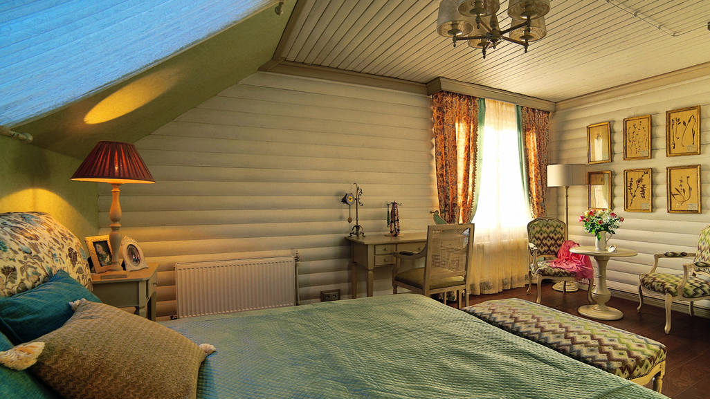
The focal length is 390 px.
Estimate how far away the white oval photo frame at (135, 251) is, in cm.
265.8
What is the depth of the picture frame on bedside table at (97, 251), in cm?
256.2
